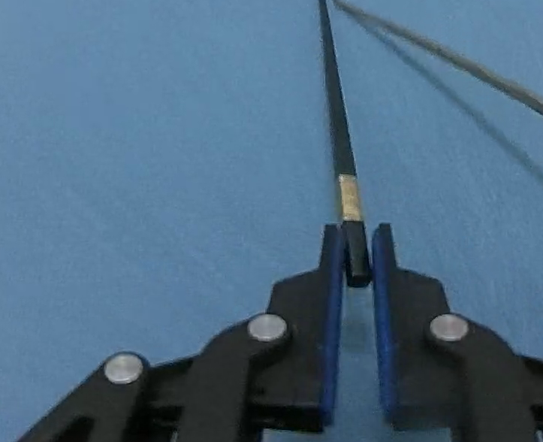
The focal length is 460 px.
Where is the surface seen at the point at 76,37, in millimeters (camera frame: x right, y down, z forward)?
(-137, -115, 276)

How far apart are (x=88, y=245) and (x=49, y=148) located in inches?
2.70

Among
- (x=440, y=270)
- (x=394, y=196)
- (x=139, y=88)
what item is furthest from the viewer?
(x=139, y=88)

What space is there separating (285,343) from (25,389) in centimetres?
12.3

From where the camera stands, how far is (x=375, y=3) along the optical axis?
276 millimetres

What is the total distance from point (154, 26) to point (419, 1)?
181 millimetres

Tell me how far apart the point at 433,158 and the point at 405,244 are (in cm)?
4.8

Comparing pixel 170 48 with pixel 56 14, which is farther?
pixel 56 14

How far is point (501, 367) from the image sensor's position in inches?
2.68

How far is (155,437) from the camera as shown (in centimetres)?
7.6

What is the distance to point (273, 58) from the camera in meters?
0.24

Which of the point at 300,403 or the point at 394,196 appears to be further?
the point at 394,196

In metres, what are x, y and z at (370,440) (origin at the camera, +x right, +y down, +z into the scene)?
(0.027, 0.070, 0.132)

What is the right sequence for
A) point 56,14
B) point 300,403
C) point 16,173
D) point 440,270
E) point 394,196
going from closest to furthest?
point 300,403
point 440,270
point 394,196
point 16,173
point 56,14

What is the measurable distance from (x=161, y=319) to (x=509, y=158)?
164 millimetres

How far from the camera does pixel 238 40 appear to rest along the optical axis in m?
0.26

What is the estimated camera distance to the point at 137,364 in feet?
0.26

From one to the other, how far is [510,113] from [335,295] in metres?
0.17

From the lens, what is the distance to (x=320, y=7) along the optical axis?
27.3 cm

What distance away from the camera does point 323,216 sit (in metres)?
0.18

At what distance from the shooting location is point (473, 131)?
0.20 metres

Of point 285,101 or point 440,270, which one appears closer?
point 440,270

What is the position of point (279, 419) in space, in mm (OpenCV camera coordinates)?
(0, 35, 75)
